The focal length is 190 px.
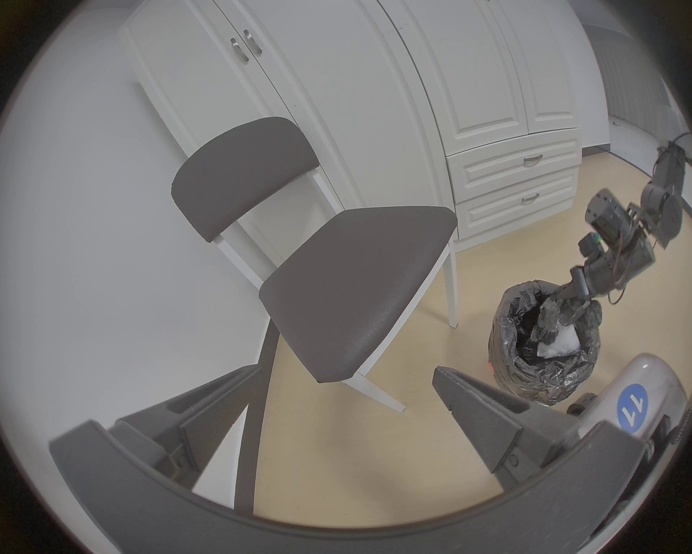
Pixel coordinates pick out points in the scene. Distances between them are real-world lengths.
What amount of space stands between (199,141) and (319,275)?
65.2 cm

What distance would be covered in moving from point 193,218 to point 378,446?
2.568 feet

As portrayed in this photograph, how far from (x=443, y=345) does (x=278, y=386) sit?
2.299 feet

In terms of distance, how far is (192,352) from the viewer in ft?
1.67

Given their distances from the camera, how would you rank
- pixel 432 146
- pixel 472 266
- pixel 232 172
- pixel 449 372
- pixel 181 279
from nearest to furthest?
1. pixel 449 372
2. pixel 232 172
3. pixel 432 146
4. pixel 181 279
5. pixel 472 266

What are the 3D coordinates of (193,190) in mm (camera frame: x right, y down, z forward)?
(-347, -199, 328)

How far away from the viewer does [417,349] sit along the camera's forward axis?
59.8cm

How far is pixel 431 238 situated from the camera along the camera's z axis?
295 mm

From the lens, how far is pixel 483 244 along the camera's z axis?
755 millimetres

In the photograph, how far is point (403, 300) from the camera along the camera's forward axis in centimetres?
24.9

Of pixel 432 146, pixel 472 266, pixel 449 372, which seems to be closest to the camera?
pixel 449 372

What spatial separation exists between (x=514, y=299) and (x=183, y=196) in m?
0.77

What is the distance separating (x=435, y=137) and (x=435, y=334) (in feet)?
2.17

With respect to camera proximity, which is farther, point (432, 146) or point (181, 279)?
point (181, 279)

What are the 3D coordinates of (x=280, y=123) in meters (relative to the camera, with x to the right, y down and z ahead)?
(-0.180, -0.424, 0.409)

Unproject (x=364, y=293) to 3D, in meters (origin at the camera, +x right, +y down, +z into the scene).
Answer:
(0.028, 0.023, 0.279)

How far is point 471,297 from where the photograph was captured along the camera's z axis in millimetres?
625

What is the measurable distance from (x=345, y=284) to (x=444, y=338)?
47.2 cm

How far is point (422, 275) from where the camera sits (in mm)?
267

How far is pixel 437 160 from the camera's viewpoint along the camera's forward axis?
1.740ft

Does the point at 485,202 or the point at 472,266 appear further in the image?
the point at 472,266

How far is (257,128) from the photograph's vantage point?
380 mm

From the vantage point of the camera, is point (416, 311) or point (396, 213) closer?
point (396, 213)
